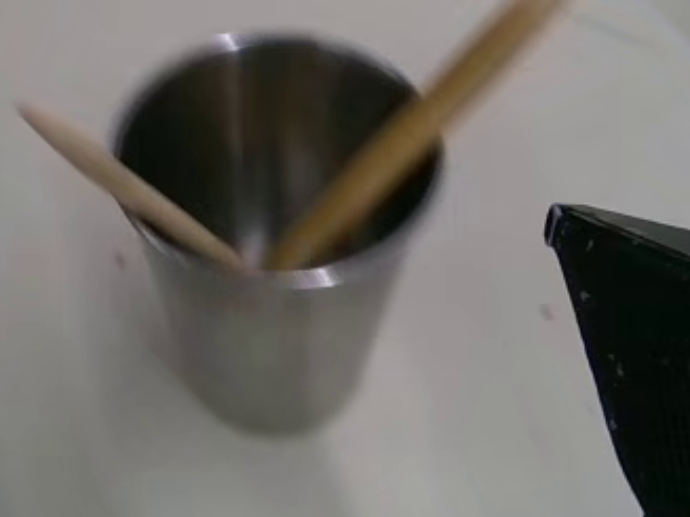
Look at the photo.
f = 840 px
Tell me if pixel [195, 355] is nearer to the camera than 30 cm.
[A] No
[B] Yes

B

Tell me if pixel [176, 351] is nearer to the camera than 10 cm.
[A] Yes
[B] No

B

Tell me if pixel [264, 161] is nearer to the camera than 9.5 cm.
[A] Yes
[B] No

B

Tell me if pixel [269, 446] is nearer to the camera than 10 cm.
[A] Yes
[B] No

B

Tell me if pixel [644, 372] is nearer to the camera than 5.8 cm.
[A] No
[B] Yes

A

